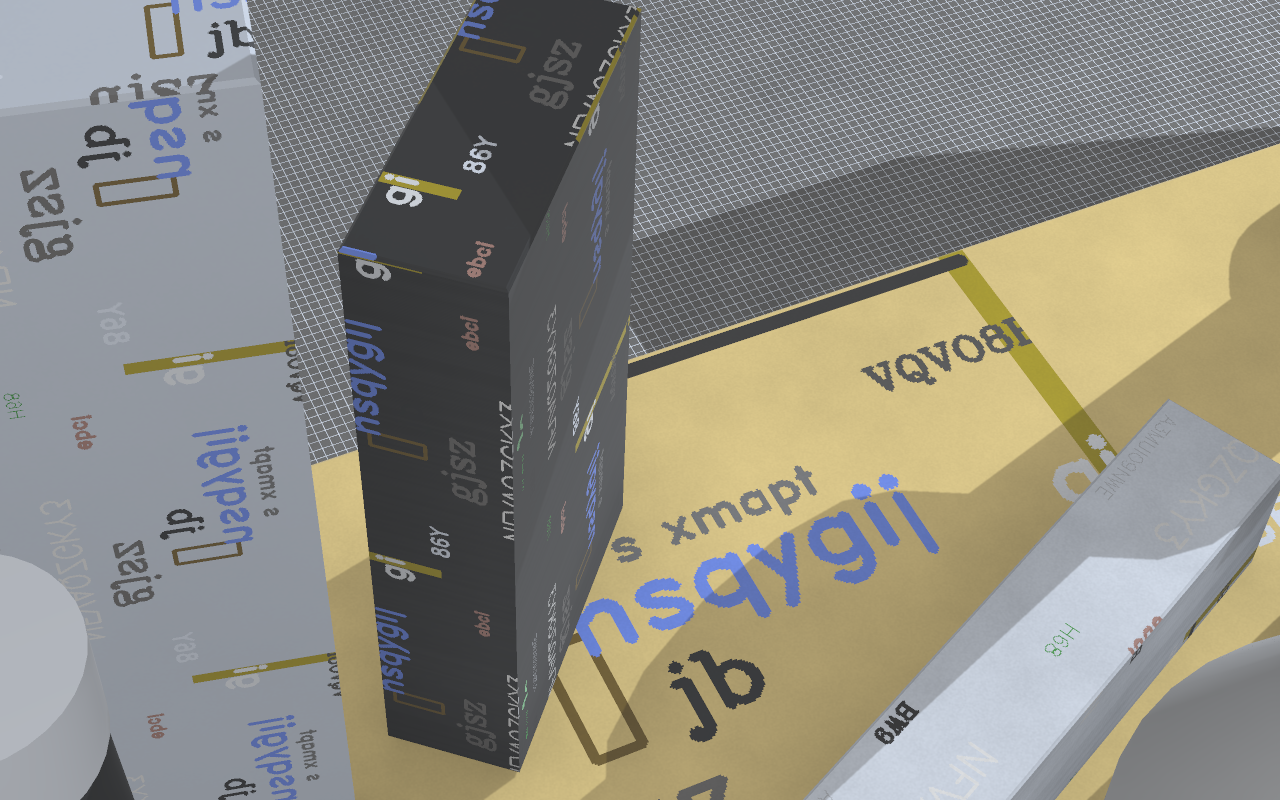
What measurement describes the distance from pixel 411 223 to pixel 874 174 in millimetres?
1556

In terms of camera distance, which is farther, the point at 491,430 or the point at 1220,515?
the point at 1220,515

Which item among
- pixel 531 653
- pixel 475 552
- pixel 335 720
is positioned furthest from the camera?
pixel 531 653

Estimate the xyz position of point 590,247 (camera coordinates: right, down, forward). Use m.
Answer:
(-0.011, -0.035, 0.517)

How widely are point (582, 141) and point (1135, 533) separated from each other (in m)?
0.201

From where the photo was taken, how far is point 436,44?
208.2cm

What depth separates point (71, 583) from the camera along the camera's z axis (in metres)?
0.412

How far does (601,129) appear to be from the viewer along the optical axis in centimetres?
49.8

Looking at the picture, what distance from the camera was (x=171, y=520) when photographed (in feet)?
1.327

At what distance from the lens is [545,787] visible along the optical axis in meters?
0.589

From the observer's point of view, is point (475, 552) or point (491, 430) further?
point (475, 552)

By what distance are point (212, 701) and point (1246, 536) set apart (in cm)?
29.8

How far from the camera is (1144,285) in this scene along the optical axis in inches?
28.01

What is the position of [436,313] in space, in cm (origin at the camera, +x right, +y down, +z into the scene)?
(-4.1, -1.8, 46.2)

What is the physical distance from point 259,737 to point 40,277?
142 millimetres

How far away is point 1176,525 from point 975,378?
0.105 m

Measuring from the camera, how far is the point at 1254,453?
24.10 inches

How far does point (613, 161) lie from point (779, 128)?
4.991 ft

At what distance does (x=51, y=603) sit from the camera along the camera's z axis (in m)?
0.259

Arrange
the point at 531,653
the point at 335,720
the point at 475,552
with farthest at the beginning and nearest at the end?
the point at 531,653 > the point at 475,552 > the point at 335,720

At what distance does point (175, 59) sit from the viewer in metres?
0.334

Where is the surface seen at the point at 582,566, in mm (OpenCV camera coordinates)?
(-15, 45, 608)

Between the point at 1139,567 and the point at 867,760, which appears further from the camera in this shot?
the point at 1139,567
